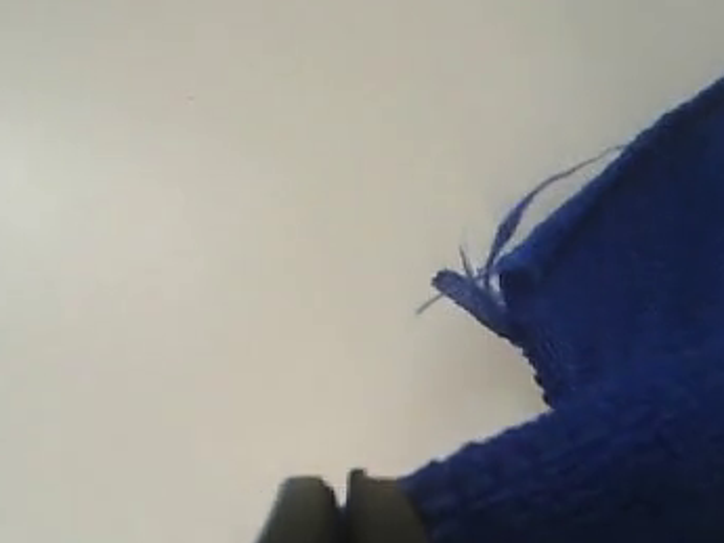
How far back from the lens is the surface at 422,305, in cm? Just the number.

25.5

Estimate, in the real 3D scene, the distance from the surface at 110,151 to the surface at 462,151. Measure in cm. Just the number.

10.6

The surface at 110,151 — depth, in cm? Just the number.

29.6

